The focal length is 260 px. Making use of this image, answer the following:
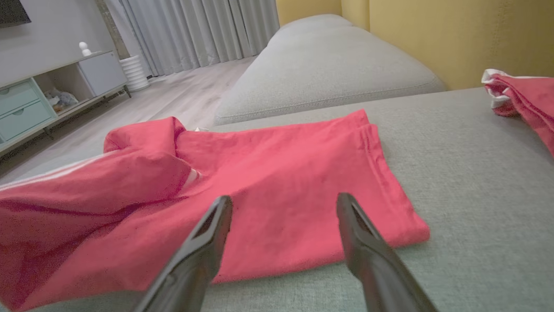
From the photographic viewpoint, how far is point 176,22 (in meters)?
3.577

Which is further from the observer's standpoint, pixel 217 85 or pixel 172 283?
pixel 217 85

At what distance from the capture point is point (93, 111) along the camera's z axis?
9.001 ft

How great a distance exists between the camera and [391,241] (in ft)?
0.526

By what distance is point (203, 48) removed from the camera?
3.706 metres

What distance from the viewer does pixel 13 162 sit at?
6.058ft

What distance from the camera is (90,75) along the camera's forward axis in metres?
2.428

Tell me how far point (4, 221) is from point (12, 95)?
2.352m

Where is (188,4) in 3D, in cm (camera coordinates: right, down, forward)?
(-113.0, -192.2, 346.7)

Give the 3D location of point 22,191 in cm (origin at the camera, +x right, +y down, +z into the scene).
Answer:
(-16.5, 2.2, 16.2)

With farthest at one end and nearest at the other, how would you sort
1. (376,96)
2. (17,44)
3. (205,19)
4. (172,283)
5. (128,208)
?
1. (205,19)
2. (17,44)
3. (376,96)
4. (128,208)
5. (172,283)

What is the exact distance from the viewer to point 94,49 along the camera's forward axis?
115.84 inches

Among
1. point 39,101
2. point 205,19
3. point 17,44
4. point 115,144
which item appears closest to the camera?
point 115,144

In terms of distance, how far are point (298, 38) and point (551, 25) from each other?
3.173 ft

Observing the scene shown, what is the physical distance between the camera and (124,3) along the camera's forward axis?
3.506 metres

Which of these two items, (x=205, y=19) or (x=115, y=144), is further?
(x=205, y=19)

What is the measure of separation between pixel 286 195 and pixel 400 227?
0.086 metres

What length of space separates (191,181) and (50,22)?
3274 mm

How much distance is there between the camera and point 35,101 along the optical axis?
6.261ft

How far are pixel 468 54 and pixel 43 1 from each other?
134.15 inches

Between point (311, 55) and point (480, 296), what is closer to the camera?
point (480, 296)

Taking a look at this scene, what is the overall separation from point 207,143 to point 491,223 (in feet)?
0.872

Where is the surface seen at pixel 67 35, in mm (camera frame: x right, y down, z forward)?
(-2077, -1191, 2634)
